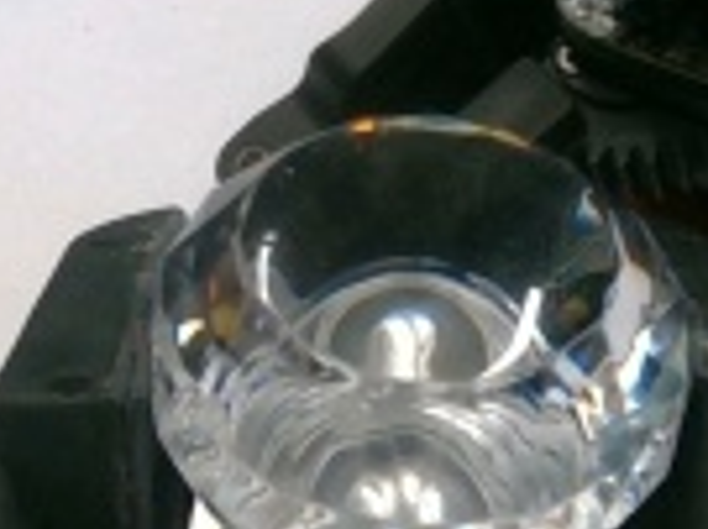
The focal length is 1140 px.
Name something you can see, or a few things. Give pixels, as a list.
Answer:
- faceted clear stopper [411,369]

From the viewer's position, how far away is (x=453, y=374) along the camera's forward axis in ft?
0.267

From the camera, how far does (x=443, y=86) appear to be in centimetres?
14.8

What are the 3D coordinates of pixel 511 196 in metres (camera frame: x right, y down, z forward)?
(0.012, -0.005, 0.089)

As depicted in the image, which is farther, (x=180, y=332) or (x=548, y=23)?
(x=548, y=23)

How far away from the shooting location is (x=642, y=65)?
12.6 cm

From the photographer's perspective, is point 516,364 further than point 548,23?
No

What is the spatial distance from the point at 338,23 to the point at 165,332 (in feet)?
0.837

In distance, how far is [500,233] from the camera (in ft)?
0.288

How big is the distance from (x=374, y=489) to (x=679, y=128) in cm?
7.2

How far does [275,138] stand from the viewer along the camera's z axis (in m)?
0.144

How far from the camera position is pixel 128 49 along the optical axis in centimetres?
32.8

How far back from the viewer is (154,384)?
8.4 cm

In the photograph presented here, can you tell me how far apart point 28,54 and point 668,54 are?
244 mm

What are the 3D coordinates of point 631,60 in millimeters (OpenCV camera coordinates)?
(30, -22, 126)

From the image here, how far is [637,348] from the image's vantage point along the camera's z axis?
0.082 meters
